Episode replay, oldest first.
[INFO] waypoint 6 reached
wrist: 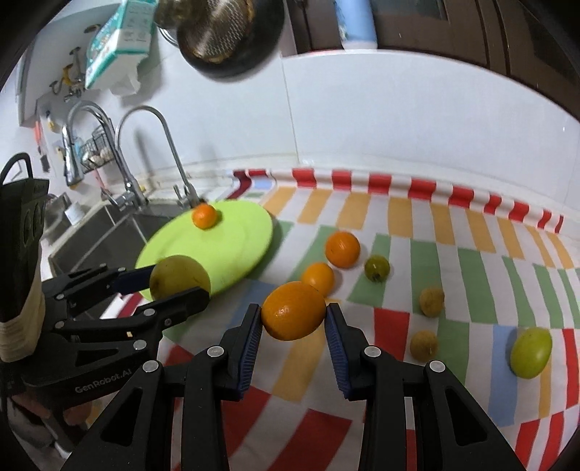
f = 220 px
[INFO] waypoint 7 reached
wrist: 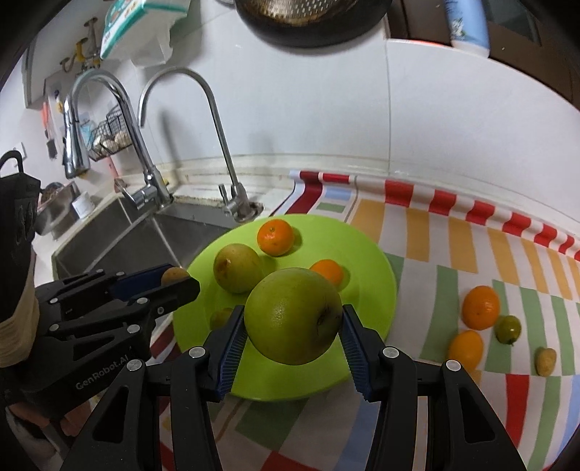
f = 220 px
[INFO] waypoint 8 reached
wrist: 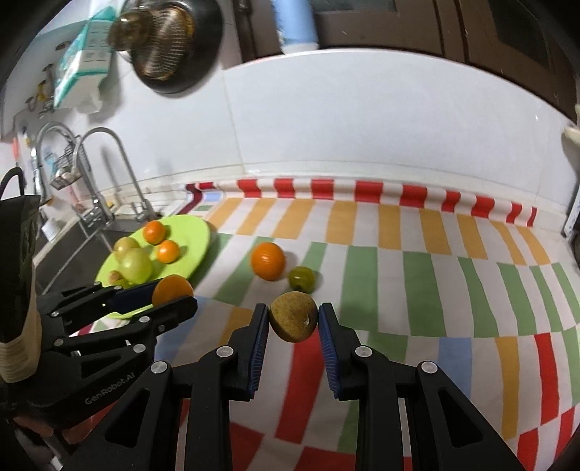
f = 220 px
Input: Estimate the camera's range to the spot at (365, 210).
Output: approximately 0.331 metres
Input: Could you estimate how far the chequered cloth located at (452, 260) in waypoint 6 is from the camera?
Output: approximately 0.226 metres
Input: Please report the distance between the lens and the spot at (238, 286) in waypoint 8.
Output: approximately 0.247 metres
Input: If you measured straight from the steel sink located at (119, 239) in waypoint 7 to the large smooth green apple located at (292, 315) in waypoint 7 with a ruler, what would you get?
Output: approximately 0.533 metres
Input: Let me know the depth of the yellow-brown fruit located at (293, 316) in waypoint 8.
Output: approximately 0.109 metres
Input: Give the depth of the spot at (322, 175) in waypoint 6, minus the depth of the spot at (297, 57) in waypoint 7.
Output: 0.139 metres
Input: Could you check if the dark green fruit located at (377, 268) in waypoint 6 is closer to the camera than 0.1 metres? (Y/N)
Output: N
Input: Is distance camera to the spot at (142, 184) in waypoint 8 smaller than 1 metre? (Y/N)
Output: Y
